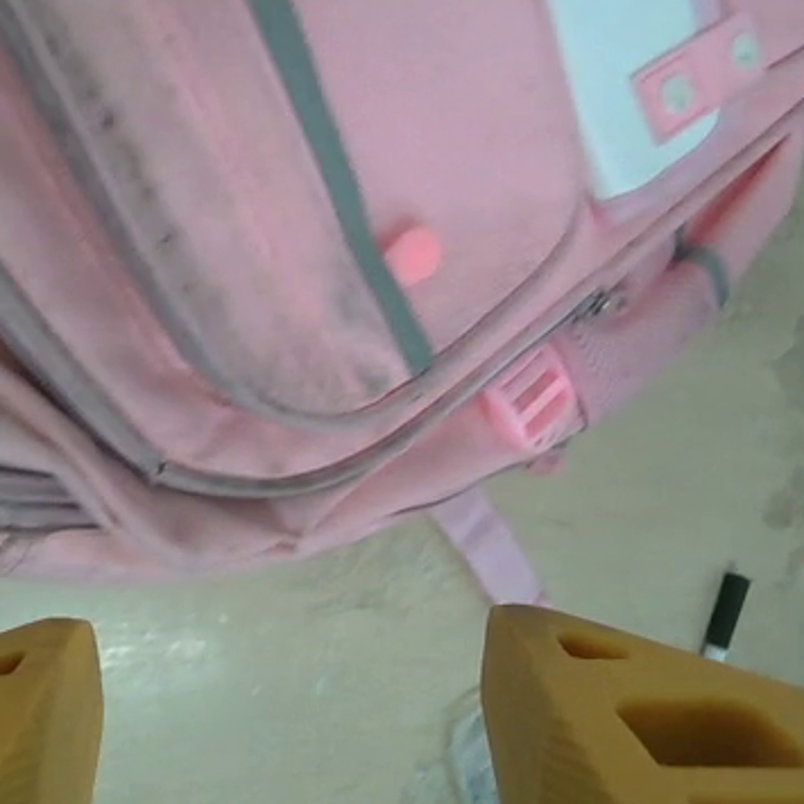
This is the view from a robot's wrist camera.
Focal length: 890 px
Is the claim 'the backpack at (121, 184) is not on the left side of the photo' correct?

no

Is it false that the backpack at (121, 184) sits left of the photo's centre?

no

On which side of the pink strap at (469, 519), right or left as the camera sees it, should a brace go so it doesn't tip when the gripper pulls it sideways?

left

